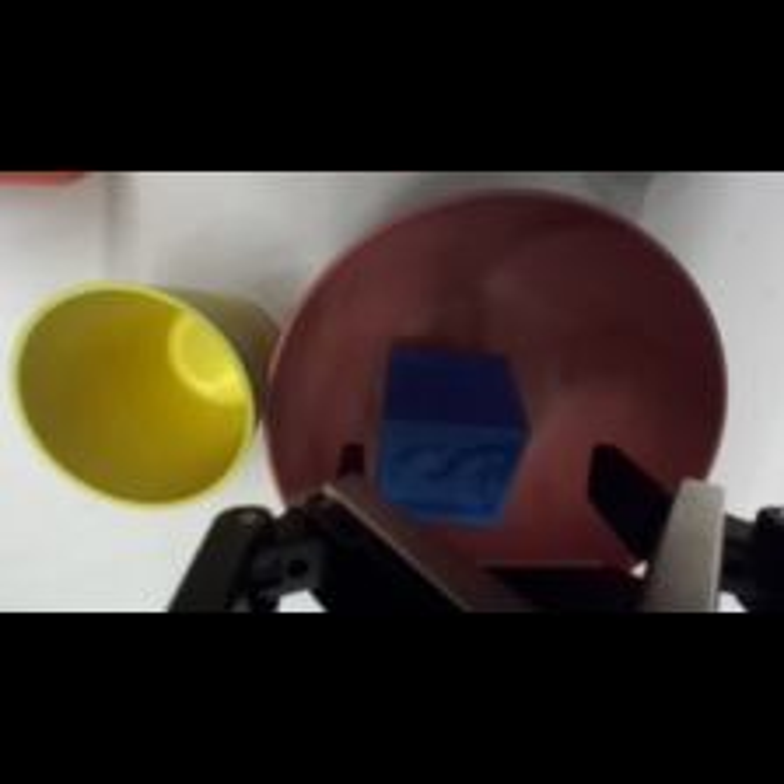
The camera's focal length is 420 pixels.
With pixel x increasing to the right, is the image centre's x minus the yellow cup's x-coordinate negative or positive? Positive
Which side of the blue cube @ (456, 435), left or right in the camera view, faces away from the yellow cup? Right
